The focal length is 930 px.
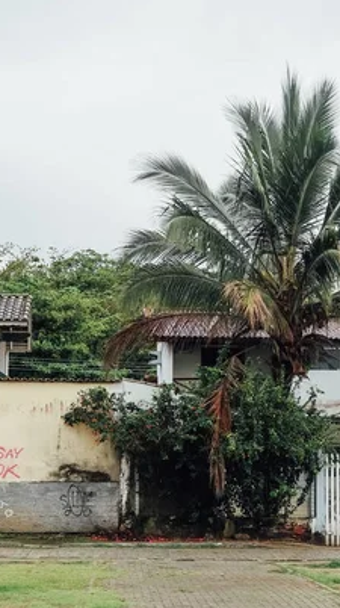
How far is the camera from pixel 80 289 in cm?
4092

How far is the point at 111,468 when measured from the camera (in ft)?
63.7

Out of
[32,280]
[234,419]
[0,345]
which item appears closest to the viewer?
[234,419]

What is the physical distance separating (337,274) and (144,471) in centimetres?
575

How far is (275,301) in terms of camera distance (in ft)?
60.7

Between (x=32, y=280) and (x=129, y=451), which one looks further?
(x=32, y=280)

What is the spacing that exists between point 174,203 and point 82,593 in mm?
9447

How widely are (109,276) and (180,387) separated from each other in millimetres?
22504

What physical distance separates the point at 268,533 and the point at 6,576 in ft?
25.7

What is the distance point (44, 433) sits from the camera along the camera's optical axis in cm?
1935

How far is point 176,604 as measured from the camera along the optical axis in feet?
33.9

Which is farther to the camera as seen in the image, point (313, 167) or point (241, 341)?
point (241, 341)

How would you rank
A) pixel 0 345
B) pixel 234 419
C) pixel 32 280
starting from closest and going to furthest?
1. pixel 234 419
2. pixel 0 345
3. pixel 32 280

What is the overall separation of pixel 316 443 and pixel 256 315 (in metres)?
3.03

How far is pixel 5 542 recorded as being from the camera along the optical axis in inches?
697

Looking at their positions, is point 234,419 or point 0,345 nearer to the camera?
point 234,419

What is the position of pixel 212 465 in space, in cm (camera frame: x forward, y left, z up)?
(1753, -80, -304)

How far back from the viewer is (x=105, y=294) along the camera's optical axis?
40.6 metres

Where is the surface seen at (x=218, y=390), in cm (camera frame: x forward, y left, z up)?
(1785, -93, -167)

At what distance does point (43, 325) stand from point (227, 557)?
836 inches

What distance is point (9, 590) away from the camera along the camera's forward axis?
10.8 m

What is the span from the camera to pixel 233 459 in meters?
18.0

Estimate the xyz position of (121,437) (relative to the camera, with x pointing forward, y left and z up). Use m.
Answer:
(18.58, 0.97, -2.68)
